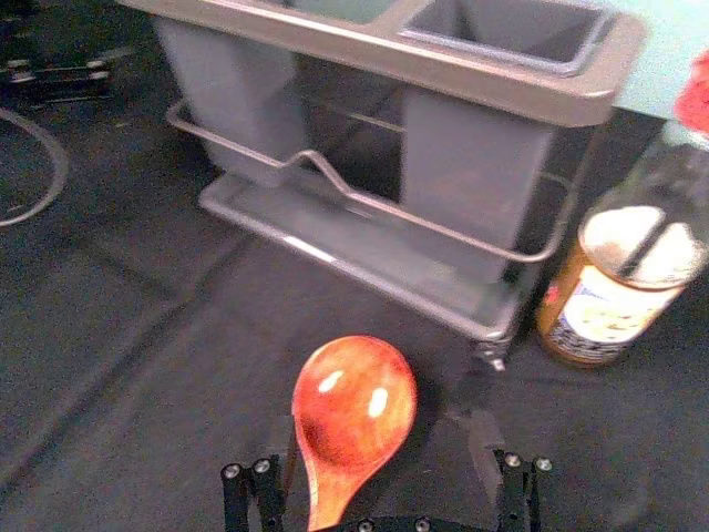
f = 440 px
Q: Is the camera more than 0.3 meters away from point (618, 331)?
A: no
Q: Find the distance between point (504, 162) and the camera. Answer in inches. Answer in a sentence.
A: Point (504, 162) is at a depth of 6.7 inches.
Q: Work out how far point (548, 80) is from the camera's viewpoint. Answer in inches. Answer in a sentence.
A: Point (548, 80) sits 5.3 inches from the camera.
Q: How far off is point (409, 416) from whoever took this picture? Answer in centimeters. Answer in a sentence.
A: The camera is separated from point (409, 416) by 21.9 centimeters.
